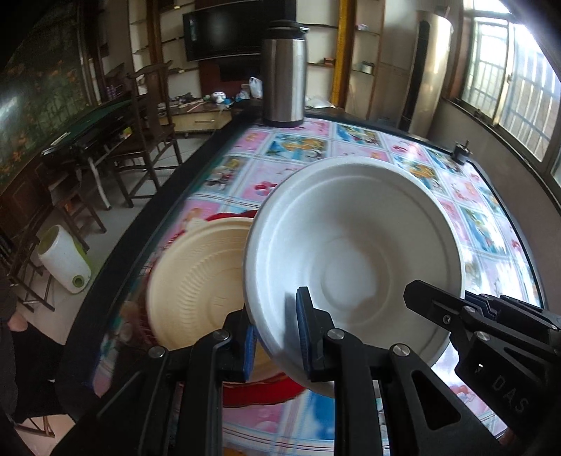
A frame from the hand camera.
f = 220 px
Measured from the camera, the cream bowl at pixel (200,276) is 209 millimeters away.
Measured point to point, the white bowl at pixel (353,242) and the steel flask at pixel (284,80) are 510 millimeters apart.
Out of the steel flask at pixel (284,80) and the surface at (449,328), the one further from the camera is the steel flask at pixel (284,80).
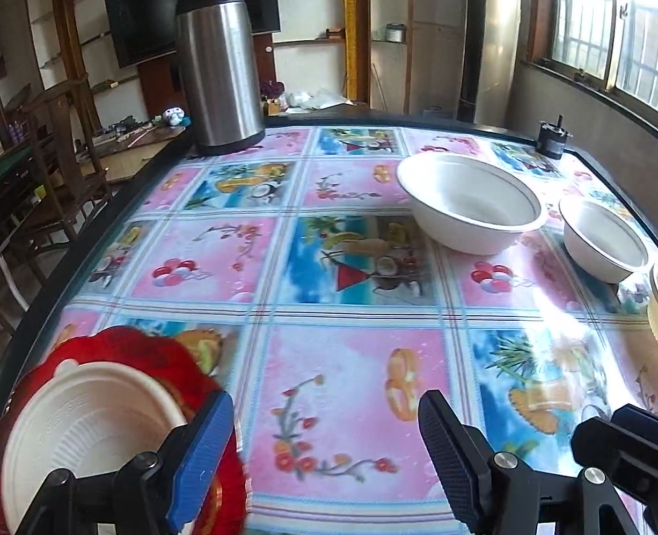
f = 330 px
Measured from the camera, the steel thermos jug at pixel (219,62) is 422 millimeters away.
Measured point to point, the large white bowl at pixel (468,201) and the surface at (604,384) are 240 millimeters apart.
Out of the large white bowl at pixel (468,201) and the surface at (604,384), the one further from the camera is the large white bowl at pixel (468,201).
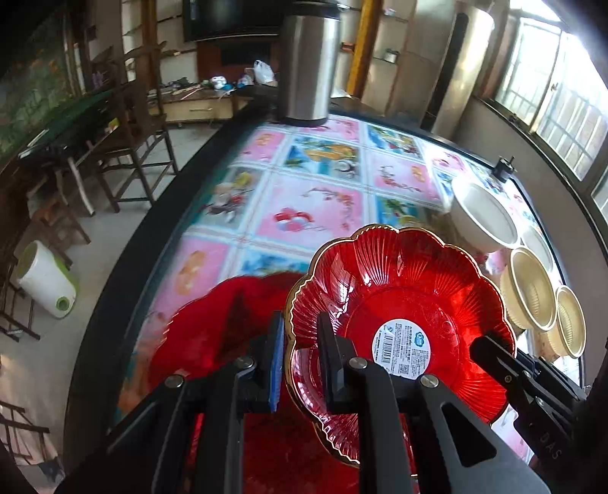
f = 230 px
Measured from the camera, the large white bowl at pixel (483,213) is 325 millimeters away.
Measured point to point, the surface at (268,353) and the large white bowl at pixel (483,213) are 431 millimeters apart.
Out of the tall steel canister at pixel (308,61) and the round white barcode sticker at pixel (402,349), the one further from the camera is the tall steel canister.
